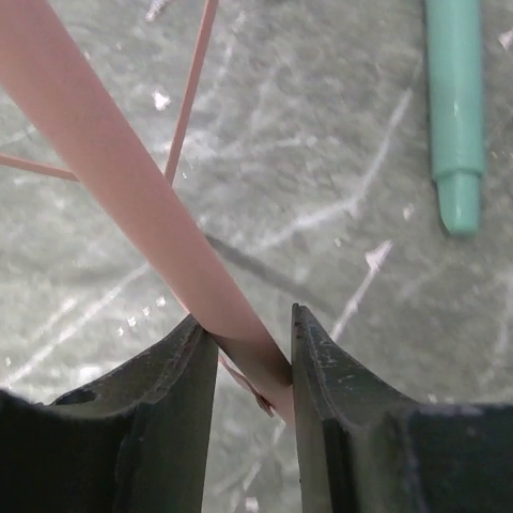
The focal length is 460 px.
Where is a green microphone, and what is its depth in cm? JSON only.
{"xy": [457, 107], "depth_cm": 29.0}
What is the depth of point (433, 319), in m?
0.287
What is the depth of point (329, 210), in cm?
30.0
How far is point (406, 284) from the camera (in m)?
0.291
